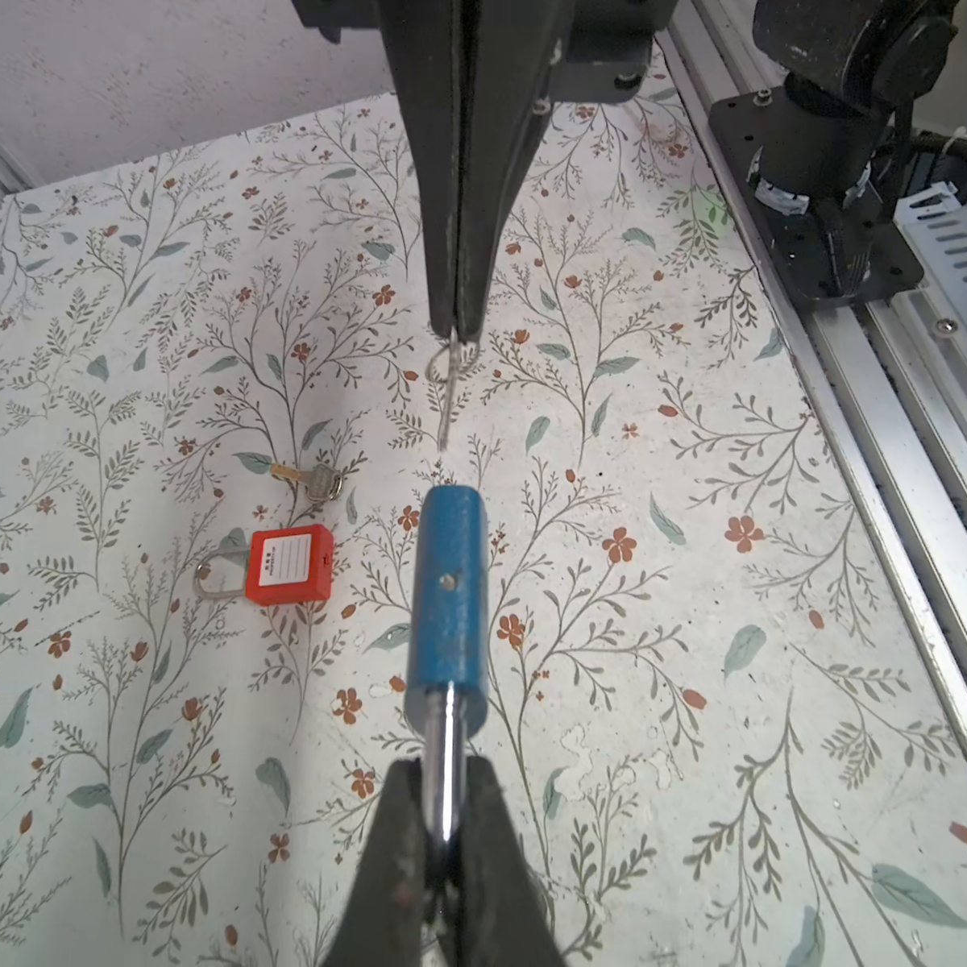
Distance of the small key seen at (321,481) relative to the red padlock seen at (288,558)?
About 5.8 centimetres.
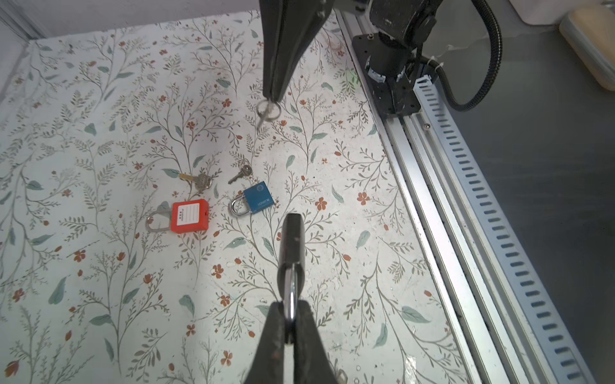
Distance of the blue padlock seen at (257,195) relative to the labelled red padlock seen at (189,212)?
About 9.6 centimetres.
